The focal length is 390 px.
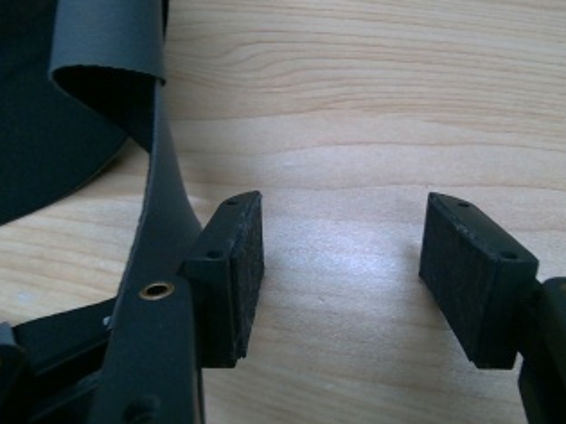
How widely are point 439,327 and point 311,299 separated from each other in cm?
3.5

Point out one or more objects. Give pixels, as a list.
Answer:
- strap (160, 173)

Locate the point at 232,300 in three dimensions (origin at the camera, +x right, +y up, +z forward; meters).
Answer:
(-0.009, -0.016, 0.071)

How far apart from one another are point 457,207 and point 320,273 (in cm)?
4.3

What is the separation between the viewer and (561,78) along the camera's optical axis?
138 millimetres

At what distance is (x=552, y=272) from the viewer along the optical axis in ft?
0.345

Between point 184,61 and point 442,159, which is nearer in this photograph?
point 442,159

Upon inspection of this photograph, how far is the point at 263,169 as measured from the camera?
12.9 centimetres

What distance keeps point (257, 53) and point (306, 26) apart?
0.081 ft

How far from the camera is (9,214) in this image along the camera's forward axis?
0.128 meters

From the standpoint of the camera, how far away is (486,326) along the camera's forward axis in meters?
0.067

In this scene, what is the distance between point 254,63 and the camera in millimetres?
153

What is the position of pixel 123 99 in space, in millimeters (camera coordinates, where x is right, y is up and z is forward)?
(-41, 29, 103)

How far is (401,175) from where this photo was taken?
4.88 inches

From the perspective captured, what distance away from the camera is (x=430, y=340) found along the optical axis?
0.099 metres

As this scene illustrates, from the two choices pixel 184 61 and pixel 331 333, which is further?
pixel 184 61

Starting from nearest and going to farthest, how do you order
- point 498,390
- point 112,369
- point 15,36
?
point 112,369
point 498,390
point 15,36

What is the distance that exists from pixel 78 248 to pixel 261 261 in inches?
2.22
